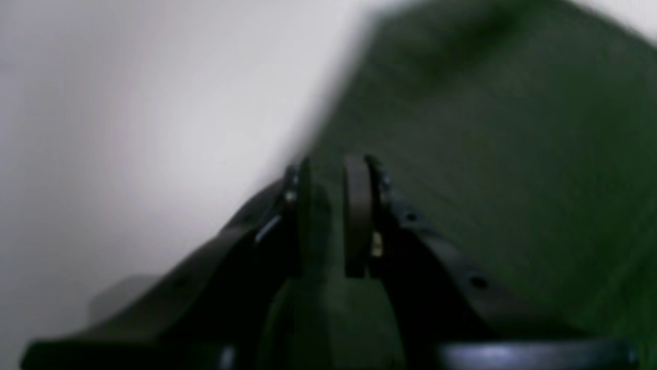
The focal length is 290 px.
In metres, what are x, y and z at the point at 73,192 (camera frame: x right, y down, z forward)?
(-0.123, 0.004, 0.138)

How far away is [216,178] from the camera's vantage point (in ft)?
0.472

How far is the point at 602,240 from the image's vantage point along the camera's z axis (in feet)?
0.460

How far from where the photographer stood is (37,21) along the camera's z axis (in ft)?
0.482

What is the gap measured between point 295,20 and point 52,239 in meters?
0.163

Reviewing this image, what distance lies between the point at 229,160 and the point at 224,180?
0.035 feet

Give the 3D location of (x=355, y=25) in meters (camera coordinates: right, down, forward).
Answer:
(0.015, -0.090, 0.161)

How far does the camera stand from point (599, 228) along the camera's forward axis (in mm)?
141

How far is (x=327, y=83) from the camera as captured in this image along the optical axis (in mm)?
154

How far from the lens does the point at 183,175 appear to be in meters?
0.143

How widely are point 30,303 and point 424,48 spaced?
231mm

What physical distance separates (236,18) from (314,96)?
0.197ft

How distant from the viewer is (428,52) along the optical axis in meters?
0.156

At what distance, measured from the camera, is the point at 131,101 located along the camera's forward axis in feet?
0.478

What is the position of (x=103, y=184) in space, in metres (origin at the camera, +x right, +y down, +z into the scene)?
(-0.109, 0.000, 0.139)

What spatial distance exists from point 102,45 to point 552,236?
0.249 m

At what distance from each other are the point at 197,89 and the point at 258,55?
37 millimetres

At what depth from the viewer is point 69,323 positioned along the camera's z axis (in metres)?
0.130
